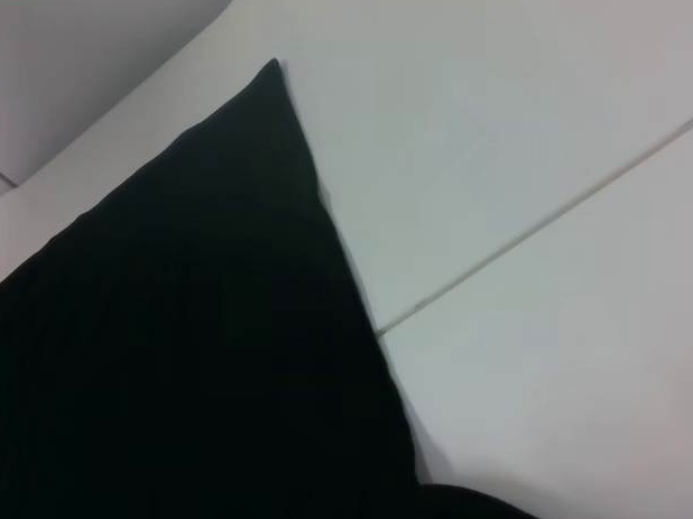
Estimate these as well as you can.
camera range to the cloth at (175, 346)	16 inches
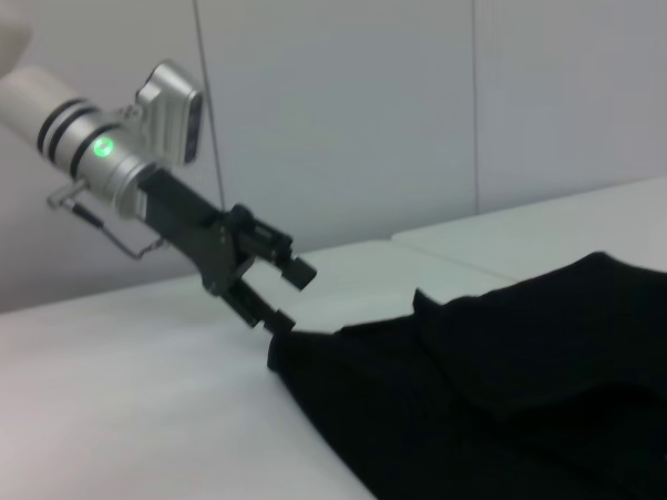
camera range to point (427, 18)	35 inches
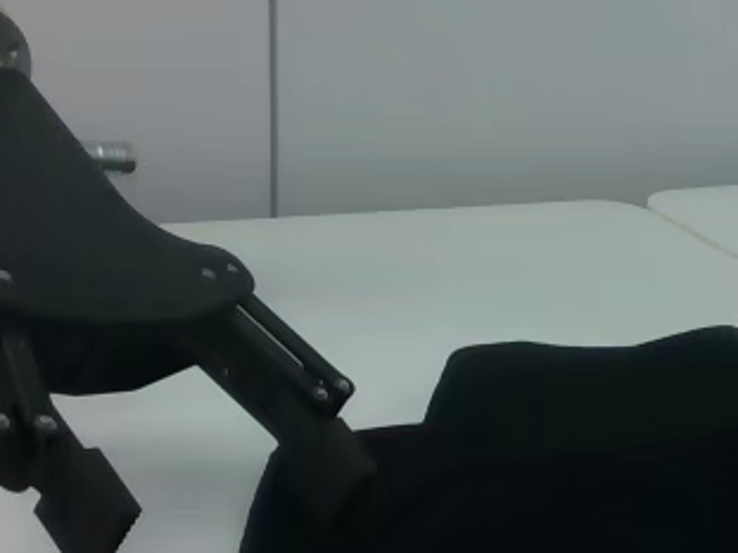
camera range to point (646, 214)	31 inches
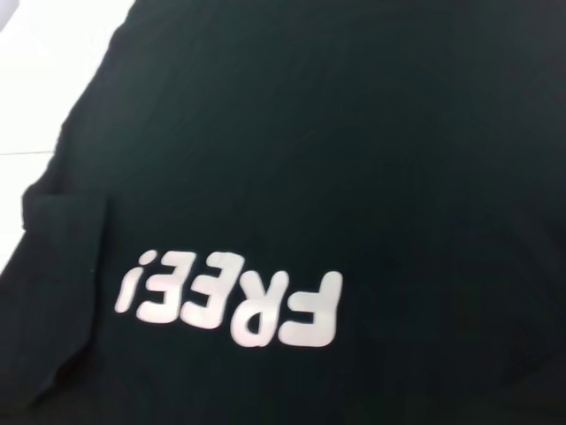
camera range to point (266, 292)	13 inches
